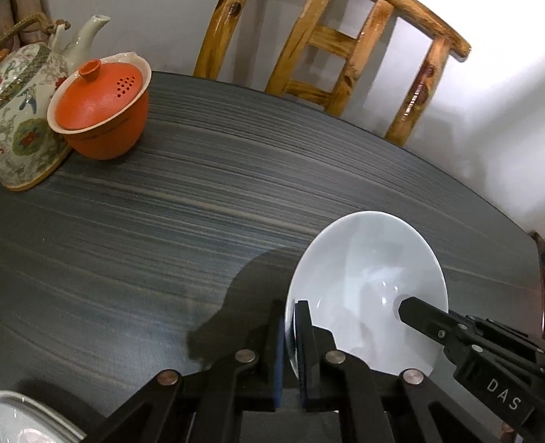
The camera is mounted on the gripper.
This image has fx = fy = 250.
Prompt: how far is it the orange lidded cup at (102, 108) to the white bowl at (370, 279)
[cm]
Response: 22 cm.

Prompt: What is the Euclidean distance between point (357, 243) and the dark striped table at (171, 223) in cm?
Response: 14 cm.

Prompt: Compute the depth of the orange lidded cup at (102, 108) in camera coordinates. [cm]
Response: 13 cm.

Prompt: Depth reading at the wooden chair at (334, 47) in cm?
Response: 30 cm.

